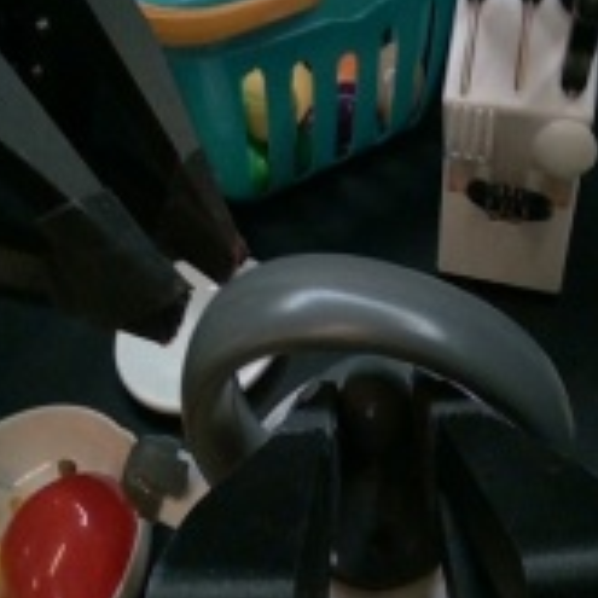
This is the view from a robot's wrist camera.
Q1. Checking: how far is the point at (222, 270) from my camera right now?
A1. 18.2 centimetres from the camera.

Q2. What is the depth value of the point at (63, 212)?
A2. Roughly 14.5 centimetres.

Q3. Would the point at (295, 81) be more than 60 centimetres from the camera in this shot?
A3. No

